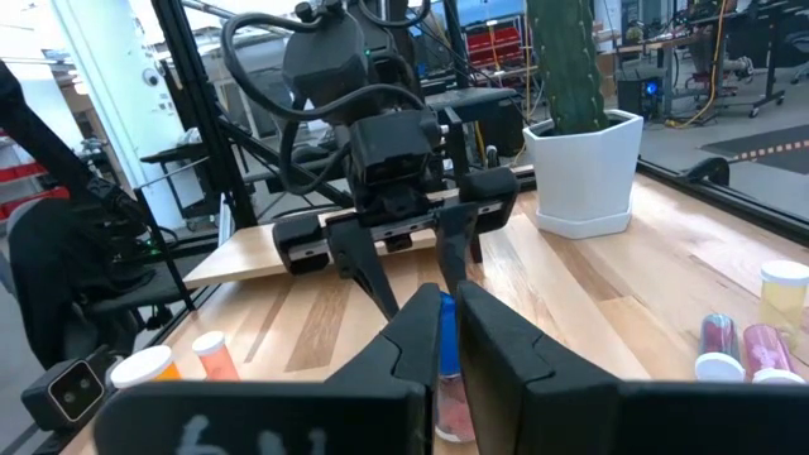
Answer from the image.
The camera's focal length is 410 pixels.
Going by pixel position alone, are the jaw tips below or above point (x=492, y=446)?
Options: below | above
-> above
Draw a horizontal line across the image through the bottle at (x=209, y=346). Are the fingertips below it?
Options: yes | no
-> no
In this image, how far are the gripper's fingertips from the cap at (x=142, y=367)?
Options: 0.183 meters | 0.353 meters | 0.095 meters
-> 0.353 meters
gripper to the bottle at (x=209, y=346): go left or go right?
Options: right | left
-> left
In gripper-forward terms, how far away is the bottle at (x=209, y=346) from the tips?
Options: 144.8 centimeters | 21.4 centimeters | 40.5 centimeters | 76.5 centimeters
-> 21.4 centimeters
